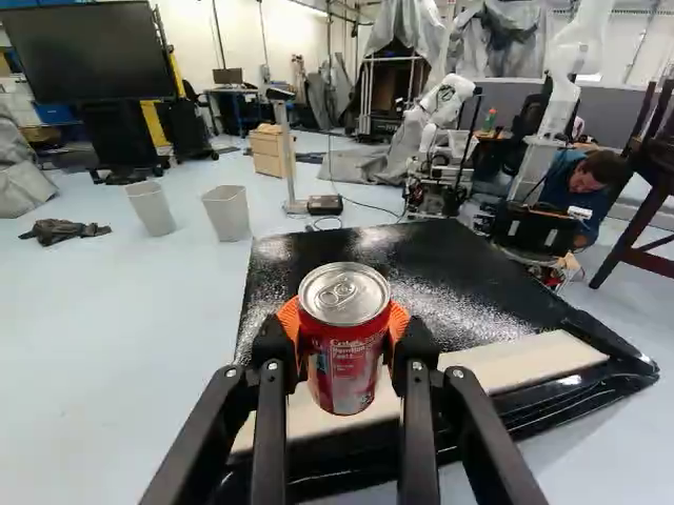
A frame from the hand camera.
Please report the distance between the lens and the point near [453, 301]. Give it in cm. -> 36.8
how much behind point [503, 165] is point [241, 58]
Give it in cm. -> 328.1
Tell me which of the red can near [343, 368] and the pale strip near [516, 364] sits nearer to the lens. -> red can
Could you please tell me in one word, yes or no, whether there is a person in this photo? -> Yes
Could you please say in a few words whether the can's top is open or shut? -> It looks shut
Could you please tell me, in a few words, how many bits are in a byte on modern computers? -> Eight bits
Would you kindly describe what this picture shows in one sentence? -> A gripper holds a drink can in front of a large glossy black panel in a workshop with robot arms, bins and a large screen in the background.
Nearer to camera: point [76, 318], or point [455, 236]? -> point [455, 236]
